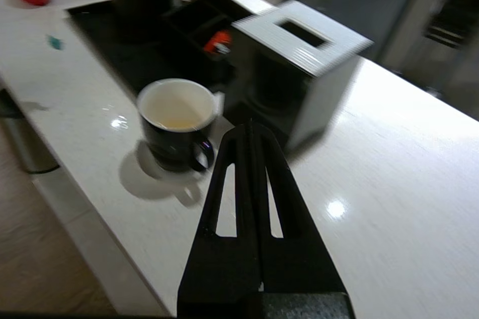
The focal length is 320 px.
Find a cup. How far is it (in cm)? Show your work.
Pixel: (176, 104)
Edges: (175, 78), (178, 171)
Span in the image = sqrt((178 - 175)**2 + (171 - 78)**2) = 93 px
Physical span ~ 11.9 cm
Distance from the camera = focal length * physical span / span in the image = 320 * 11.9 / 93 = 40.9 cm
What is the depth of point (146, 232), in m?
0.378
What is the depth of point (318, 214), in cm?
41.5
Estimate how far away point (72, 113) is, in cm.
49.4
